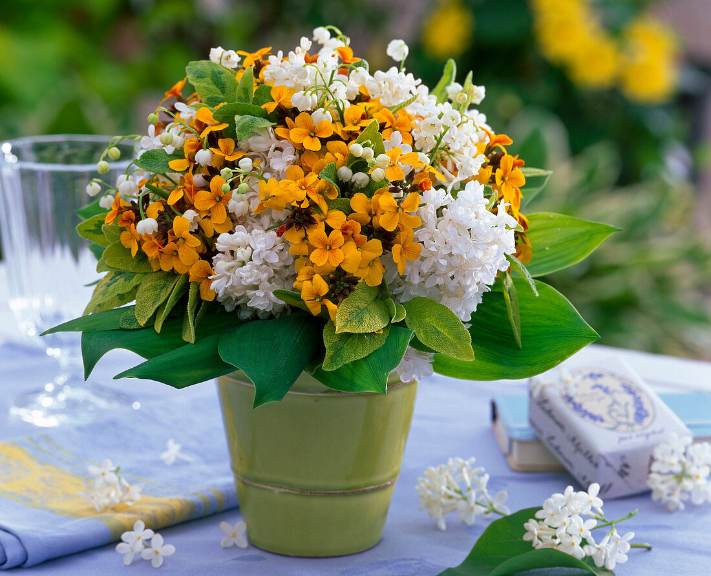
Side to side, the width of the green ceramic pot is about ten centimetres.
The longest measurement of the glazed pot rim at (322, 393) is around eleven centimetres.
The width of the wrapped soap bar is eight centimetres.
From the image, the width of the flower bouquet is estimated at twenty-five centimetres.
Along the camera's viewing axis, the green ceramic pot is sixty-three centimetres out.
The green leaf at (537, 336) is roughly five centimetres across.
